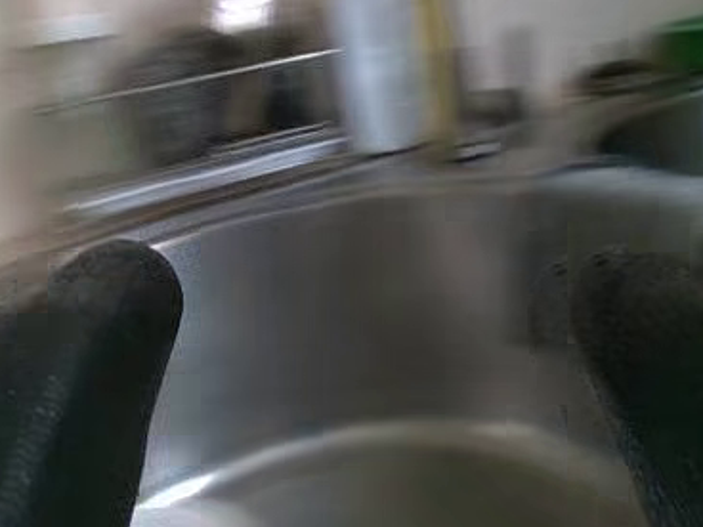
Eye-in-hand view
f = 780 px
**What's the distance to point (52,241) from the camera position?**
19.3 in or so.

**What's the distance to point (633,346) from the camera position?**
3.5 in or so.

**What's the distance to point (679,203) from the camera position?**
14.5 in or so.

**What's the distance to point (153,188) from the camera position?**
19.4 in or so.

